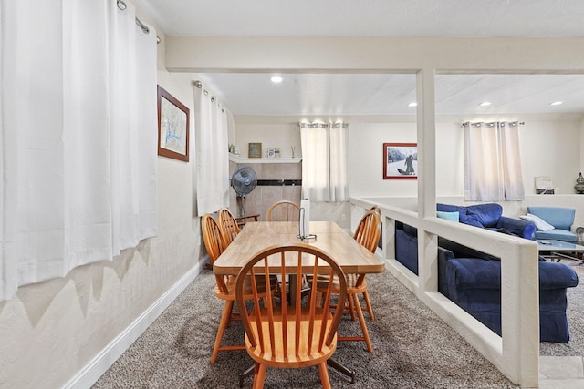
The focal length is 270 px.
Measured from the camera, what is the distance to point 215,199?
3439mm

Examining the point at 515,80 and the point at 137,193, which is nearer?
the point at 137,193

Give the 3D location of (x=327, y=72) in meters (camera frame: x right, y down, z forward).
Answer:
(0.31, -1.07, 2.40)

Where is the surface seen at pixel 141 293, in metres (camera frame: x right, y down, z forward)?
(-1.05, 0.70, 1.92)

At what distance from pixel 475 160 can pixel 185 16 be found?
510 centimetres

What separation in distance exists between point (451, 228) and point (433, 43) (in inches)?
63.2

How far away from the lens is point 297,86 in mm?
3500

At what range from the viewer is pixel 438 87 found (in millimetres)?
3623

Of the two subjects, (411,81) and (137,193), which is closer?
(137,193)

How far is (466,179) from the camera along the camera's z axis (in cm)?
497

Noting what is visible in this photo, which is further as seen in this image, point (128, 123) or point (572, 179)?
point (572, 179)

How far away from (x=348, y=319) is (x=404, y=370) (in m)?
0.59

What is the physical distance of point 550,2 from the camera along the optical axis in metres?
1.92

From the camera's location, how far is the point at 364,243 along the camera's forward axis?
214 centimetres

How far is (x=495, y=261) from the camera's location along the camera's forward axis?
2051 millimetres

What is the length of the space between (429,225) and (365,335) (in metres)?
1.13

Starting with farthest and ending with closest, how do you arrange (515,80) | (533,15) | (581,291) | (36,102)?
(515,80) > (581,291) > (533,15) > (36,102)

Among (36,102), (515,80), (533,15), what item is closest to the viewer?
(36,102)

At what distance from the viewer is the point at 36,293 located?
111cm

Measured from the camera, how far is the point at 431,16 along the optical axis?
2.09 m

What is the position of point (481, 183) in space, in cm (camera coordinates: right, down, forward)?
(339, -20, 491)

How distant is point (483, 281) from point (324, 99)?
3.06m

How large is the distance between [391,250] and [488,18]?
240 cm
